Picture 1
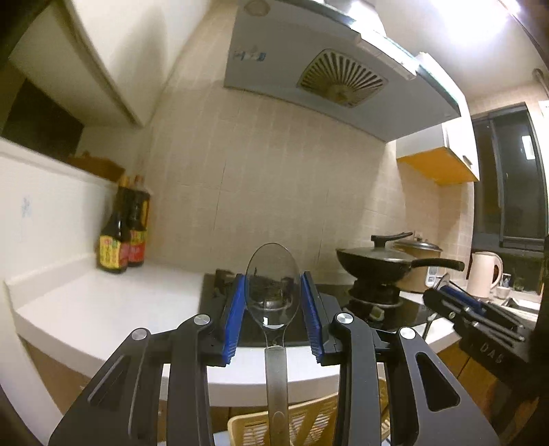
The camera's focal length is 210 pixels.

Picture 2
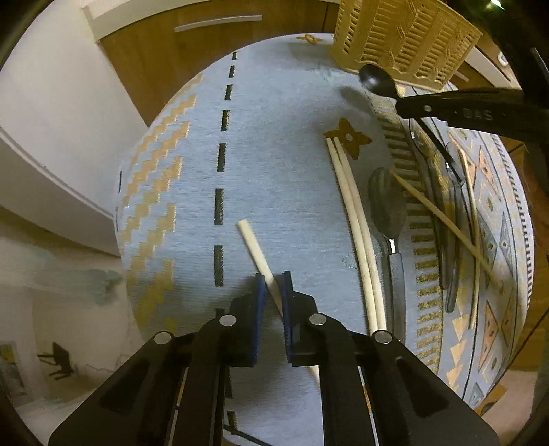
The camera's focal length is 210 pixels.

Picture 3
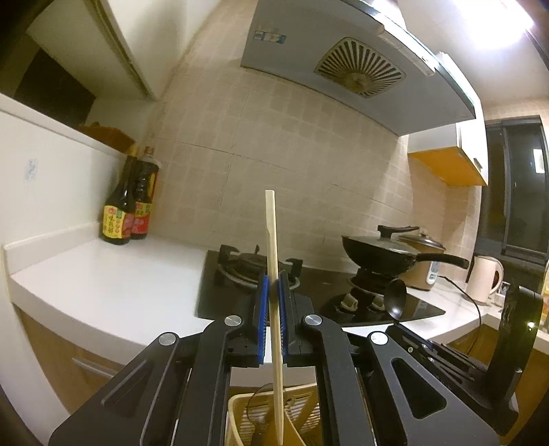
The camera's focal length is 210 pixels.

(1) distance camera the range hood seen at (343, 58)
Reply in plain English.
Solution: The camera is 544 mm from the range hood seen at (343, 58).
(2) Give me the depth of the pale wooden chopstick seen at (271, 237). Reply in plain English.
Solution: Looks like 137 mm.
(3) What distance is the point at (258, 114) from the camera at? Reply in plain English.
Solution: The point at (258, 114) sits about 736 mm away.
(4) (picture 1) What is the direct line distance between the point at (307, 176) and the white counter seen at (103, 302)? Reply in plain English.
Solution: Just about 812 mm.
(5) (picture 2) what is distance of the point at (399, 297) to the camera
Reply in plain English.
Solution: I'd say 124 mm.
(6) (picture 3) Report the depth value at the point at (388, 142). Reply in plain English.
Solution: Its depth is about 910 mm.
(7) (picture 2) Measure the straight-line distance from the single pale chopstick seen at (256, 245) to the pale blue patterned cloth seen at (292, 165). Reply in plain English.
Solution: About 64 mm.
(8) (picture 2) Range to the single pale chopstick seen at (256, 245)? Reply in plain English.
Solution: Roughly 132 mm from the viewpoint.
